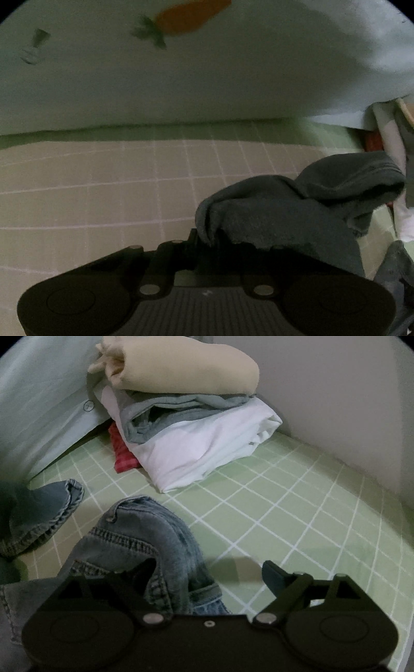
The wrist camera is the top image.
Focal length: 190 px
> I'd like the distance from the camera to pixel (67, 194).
About 0.165 m.
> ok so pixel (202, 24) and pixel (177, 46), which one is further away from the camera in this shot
Pixel (177, 46).
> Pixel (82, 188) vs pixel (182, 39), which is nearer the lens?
Pixel (182, 39).
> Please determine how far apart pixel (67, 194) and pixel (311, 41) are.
About 0.281 m.
